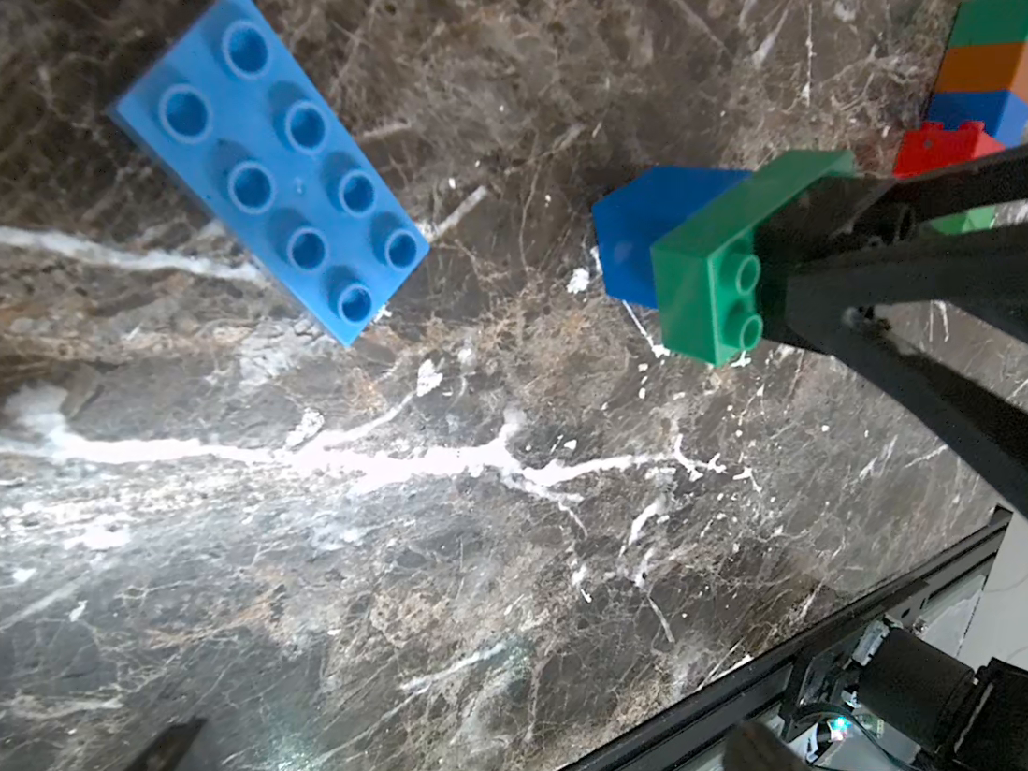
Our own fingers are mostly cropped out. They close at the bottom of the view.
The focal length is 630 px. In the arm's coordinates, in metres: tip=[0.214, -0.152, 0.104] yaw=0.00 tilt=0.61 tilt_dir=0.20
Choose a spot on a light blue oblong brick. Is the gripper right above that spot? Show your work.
Light blue oblong brick: at (267, 165)
Going straight down, the gripper lands at: (262, 490)
Gap right in the picture ≈ 0.003 m
Gap up in the picture ≈ 0.078 m
Picture right, in the arm's axes = (cos(yaw), sin(yaw)) = (cos(0.00), sin(0.00)) = (1.000, 0.000)
Picture up, in the arm's axes = (-sin(yaw), cos(yaw)) = (0.000, 1.000)
Move = gap right * picture right + gap up * picture up = 0.003 * (1.000, 0.000) + 0.078 * (0.000, 1.000) = (0.003, 0.078) m
Goal = tip + move = (0.214, -0.152) + (0.003, 0.078) = (0.217, -0.074) m
Distance to move = sqrt(0.003^2 + 0.078^2) = 0.078 m
Lined up (within 0.02 m)? 0.078 >= 0.02, so no
